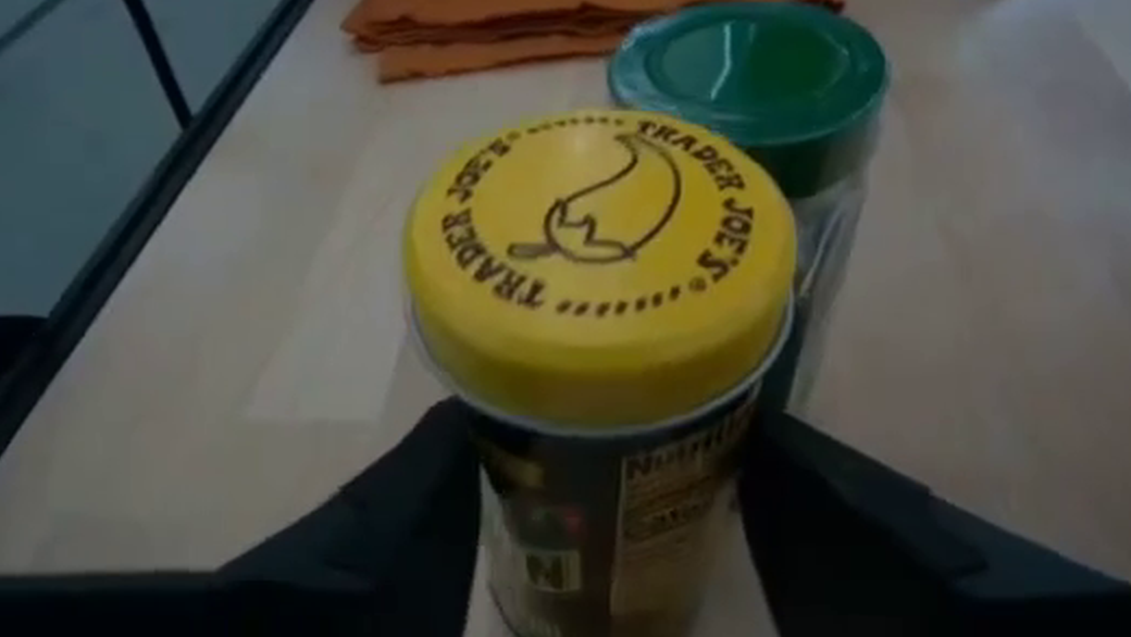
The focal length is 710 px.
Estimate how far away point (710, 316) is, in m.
0.07
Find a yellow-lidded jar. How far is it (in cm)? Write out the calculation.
Pixel: (597, 246)
Edge pixels: (472, 428), (782, 335)
Size in the image = √((782 - 472)² + (428 - 335)²) = 324 px
True size ≈ 3.7 cm
Depth = focal length · true size / size in the image = 710 · 3.7 / 324 = 8.1 cm
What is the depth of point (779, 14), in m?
0.12
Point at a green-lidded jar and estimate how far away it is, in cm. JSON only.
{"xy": [762, 70], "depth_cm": 10.7}
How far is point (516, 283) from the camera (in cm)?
7.2
